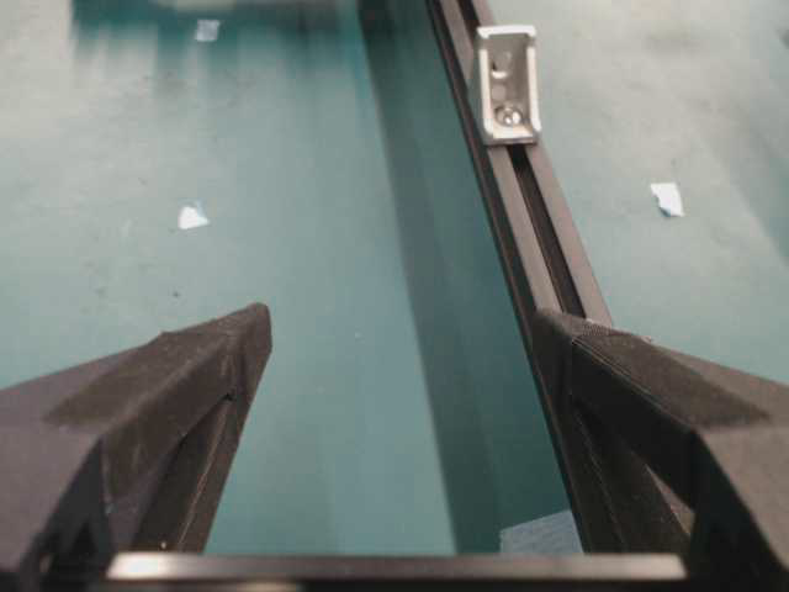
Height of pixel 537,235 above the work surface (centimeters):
3.1
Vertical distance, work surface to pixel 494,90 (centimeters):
4.3
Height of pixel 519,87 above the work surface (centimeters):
4.5
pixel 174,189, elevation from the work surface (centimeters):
0.0
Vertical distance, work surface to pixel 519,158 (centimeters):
3.2
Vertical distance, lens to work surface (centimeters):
19.9
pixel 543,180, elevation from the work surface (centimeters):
3.6
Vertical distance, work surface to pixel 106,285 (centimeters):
0.0
